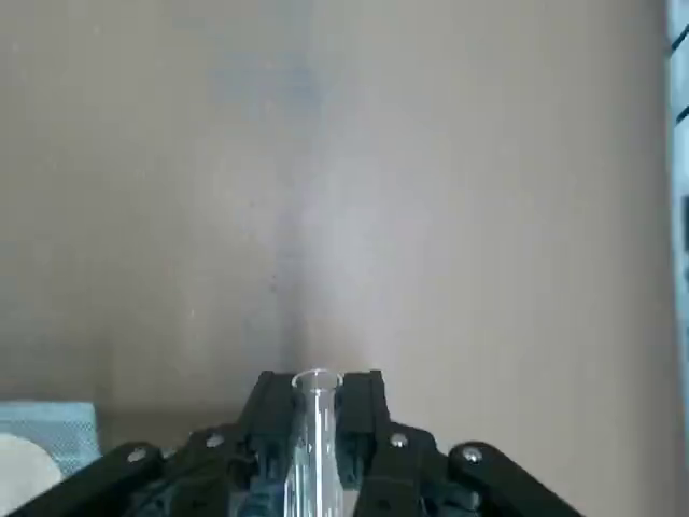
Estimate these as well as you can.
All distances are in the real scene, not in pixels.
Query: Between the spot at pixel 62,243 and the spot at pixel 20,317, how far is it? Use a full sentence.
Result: The vector from the spot at pixel 20,317 to the spot at pixel 62,243 has a length of 5.6 cm.
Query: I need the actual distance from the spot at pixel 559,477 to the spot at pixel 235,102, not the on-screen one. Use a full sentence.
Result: Taking depth into account, the spot at pixel 559,477 and the spot at pixel 235,102 are 36.9 cm apart.
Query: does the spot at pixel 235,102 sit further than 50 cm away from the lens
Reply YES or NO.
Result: NO
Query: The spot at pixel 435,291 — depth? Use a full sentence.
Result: The distance between the camera and the spot at pixel 435,291 comes out to 31.1 cm.
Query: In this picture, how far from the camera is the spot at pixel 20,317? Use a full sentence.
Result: The spot at pixel 20,317 is at a depth of 28.3 cm.
